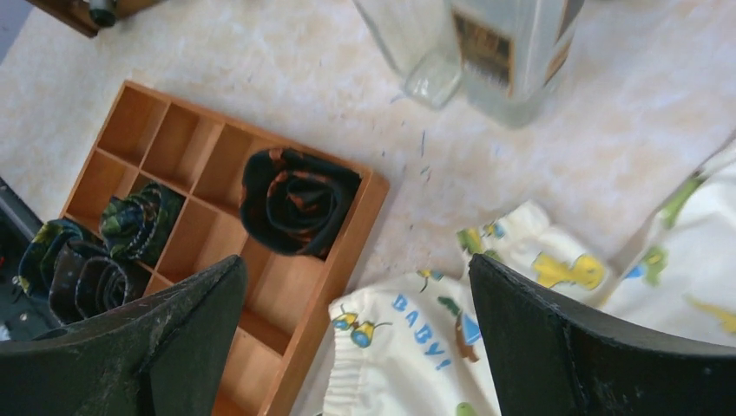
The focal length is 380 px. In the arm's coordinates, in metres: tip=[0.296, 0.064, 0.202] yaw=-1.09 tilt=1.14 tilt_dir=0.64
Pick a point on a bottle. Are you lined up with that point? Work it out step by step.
Bottle: at (515, 32)
Spot straight below the gripper: (428, 283)
Gap right in the picture ≈ 0.072 m
Gap up in the picture ≈ 0.123 m
Picture right, in the arm's axes = (cos(yaw), sin(yaw)) = (cos(-1.09), sin(-1.09)) = (0.462, -0.887)
Picture up, in the arm's axes = (-sin(yaw), cos(yaw)) = (0.887, 0.462)
Move = gap right × picture right + gap up × picture up = 0.072 × (0.462, -0.887) + 0.123 × (0.887, 0.462) = (0.142, -0.007) m
New position = tip + move = (0.296, 0.064) + (0.142, -0.007) = (0.438, 0.057) m
Length of the move = √(0.142² + (-0.007)²) = 0.142 m
Lined up (within 0.02 m)? 0.142 ≥ 0.02, so no
